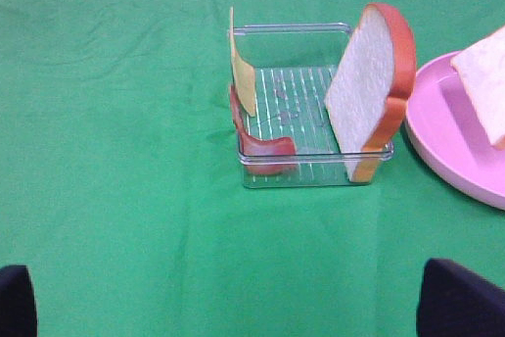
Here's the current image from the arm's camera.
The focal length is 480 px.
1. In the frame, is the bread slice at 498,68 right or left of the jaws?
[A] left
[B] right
B
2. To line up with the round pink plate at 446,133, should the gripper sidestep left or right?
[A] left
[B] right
B
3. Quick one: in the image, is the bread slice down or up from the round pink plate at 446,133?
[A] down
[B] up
B
